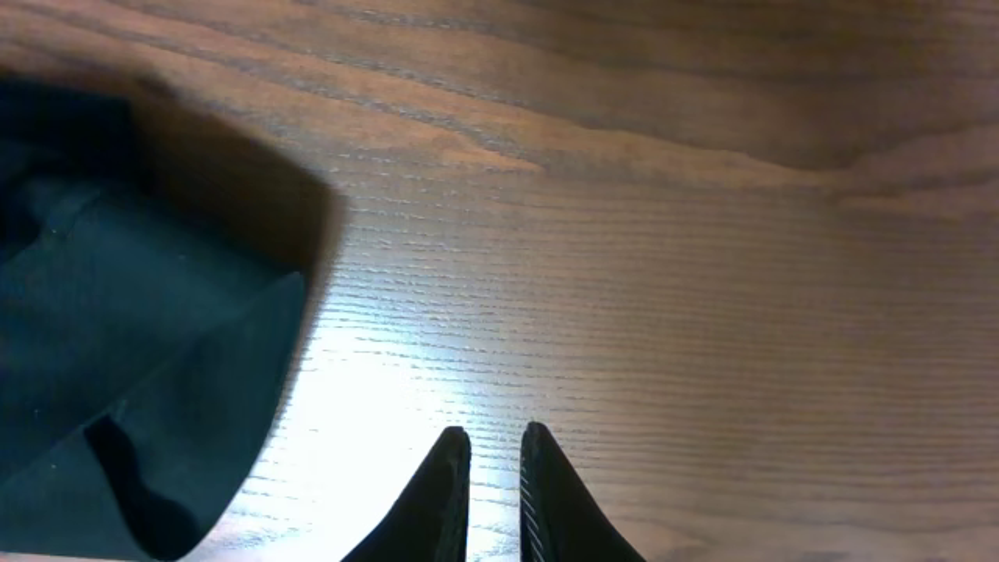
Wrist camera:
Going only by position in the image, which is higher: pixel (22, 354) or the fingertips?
In the image, pixel (22, 354) appears higher than the fingertips.
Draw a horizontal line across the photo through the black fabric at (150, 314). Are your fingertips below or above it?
The fingertips appear below the black fabric at (150, 314) in the photo.
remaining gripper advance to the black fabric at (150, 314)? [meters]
Around 0.087 m to go.
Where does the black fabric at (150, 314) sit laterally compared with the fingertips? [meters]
0.125 m to the left, approximately.
